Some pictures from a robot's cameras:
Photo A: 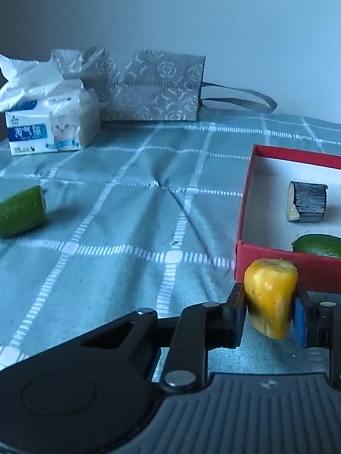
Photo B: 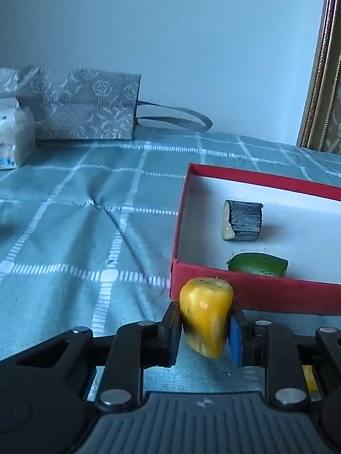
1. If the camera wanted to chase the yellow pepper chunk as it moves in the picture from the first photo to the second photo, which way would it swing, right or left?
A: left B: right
A
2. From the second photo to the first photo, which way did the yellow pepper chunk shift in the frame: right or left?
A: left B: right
B
